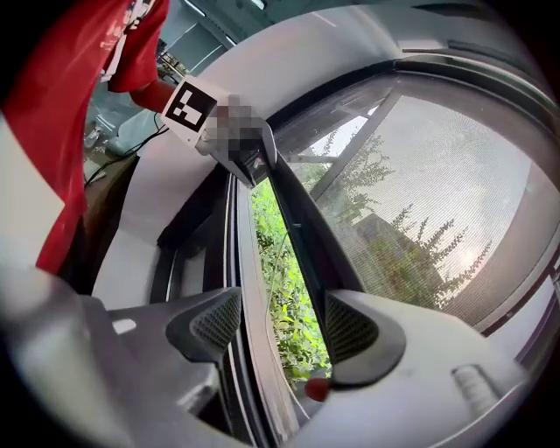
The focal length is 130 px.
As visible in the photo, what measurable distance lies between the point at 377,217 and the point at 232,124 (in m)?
0.449

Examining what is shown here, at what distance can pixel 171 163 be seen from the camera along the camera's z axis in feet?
1.224

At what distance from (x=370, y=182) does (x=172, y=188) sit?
73.4 centimetres

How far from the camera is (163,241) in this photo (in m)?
0.637

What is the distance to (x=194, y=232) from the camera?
0.632m

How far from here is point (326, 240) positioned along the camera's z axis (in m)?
0.125

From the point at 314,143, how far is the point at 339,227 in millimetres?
325

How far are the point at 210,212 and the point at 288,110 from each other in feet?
1.628

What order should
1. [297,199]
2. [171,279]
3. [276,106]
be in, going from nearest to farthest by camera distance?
[297,199], [276,106], [171,279]

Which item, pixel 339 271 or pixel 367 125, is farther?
pixel 367 125

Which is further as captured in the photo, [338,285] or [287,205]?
[287,205]

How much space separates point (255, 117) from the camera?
0.171 m

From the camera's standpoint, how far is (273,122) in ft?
1.158

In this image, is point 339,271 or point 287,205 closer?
point 339,271

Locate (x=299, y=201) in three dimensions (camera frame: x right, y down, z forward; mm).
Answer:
(27, -26, 155)

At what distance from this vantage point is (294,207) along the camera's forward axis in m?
0.156

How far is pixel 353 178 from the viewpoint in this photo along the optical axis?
449 millimetres

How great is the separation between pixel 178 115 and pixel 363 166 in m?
0.538

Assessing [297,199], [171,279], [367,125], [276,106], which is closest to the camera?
[297,199]

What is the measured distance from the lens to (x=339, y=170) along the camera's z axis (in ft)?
1.624

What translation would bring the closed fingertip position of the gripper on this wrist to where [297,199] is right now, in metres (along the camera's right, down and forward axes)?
(0.032, -0.083, 0.052)

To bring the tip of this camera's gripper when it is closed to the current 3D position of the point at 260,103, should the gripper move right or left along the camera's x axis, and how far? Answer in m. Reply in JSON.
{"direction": "left", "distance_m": 0.040}

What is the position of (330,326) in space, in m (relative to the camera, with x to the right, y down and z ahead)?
(0.042, 0.081, 0.085)

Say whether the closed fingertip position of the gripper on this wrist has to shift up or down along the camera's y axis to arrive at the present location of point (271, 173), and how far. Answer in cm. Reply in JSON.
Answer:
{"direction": "up", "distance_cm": 13.2}

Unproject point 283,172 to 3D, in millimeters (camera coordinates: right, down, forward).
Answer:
(11, -74, 187)

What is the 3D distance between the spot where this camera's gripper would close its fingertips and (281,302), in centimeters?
43.4

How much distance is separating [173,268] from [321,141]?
0.952 m
